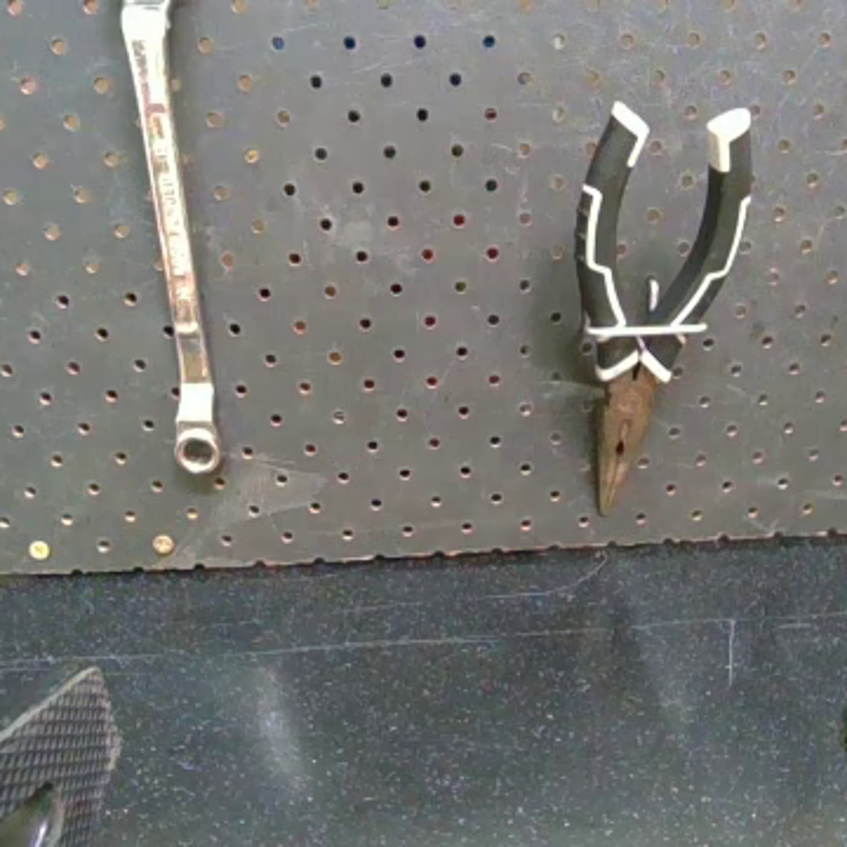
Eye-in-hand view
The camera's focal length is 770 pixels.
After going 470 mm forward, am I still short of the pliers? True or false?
False

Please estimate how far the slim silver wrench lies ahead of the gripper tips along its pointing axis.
Along the gripper's pointing direction, the slim silver wrench lies ahead of the fingertips by 216 mm.

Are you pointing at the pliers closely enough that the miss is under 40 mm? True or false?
False

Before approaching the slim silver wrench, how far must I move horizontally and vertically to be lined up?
To line the gripper up with the slim silver wrench, it should move 121 mm left and 78 mm up.

